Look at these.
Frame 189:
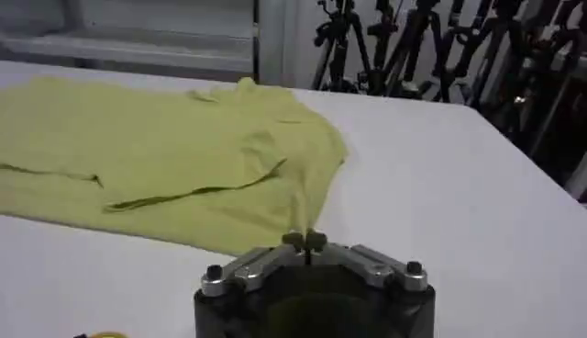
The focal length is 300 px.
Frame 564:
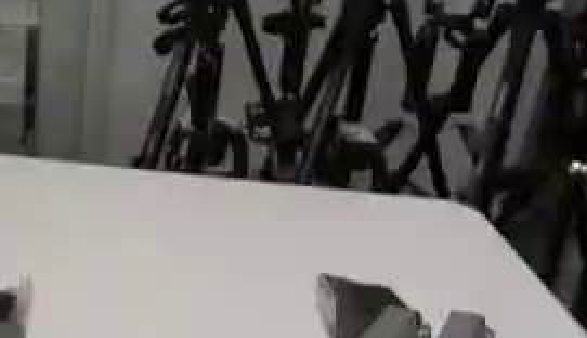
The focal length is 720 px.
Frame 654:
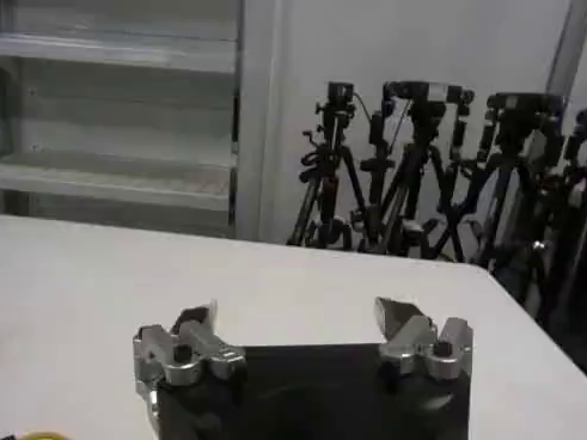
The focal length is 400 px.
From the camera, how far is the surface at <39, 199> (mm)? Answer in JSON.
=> {"value_mm": 1499}
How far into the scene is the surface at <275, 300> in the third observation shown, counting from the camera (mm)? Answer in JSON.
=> {"value_mm": 469}
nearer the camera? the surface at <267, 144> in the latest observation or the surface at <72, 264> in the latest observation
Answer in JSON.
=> {"value": "surface at <72, 264> in the latest observation"}
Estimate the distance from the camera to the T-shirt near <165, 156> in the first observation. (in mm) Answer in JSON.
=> {"value_mm": 332}
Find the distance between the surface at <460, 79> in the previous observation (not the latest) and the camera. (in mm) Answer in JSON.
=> {"value_mm": 1405}
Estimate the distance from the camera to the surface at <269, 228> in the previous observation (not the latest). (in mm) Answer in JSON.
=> {"value_mm": 560}
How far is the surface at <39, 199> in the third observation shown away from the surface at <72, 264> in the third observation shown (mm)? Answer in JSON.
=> {"value_mm": 1204}
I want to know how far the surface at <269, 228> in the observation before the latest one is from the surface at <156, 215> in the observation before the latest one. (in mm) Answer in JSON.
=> {"value_mm": 87}
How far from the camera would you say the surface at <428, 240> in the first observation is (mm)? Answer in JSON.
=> {"value_mm": 249}
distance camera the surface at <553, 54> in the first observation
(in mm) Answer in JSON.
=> {"value_mm": 1001}
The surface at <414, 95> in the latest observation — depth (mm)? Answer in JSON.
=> {"value_mm": 1129}
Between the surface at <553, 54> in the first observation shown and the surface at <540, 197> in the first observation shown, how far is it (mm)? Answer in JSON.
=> {"value_mm": 1005}
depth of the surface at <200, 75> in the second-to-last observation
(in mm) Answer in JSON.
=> {"value_mm": 1061}
